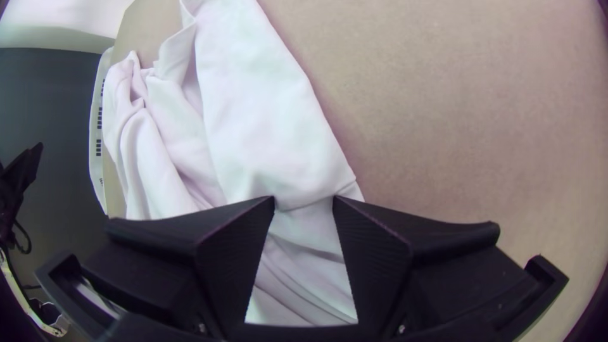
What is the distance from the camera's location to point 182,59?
152mm

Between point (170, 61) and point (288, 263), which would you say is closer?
point (288, 263)

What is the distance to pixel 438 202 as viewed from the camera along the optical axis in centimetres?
9.8

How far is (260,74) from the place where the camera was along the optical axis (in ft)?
0.431

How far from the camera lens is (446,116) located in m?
0.095

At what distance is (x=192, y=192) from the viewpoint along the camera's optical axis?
13.5 cm

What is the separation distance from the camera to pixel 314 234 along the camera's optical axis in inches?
4.36

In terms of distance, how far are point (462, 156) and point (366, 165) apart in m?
0.054

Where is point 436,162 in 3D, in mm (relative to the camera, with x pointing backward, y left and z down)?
(-98, -69, 9)

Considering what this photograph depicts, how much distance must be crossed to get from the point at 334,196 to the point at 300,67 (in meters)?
0.078

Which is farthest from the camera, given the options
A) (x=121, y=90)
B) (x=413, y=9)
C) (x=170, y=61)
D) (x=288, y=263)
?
(x=121, y=90)

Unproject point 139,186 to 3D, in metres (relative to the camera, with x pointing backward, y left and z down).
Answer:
(-0.141, 0.139, 0.035)

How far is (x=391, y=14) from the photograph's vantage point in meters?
0.103

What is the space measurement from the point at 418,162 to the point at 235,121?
10.6 cm

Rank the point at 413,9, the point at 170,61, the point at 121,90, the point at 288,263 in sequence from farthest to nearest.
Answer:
the point at 121,90 > the point at 170,61 > the point at 288,263 > the point at 413,9

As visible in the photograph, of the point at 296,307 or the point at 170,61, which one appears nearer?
the point at 296,307

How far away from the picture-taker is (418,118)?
10.2 centimetres

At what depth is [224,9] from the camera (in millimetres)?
148

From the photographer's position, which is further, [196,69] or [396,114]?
[196,69]

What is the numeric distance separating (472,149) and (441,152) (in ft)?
0.061

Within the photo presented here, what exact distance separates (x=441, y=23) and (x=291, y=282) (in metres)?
0.183

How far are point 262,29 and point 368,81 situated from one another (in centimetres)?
7.9

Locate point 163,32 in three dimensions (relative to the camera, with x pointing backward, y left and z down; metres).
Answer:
(-0.218, 0.189, -0.152)
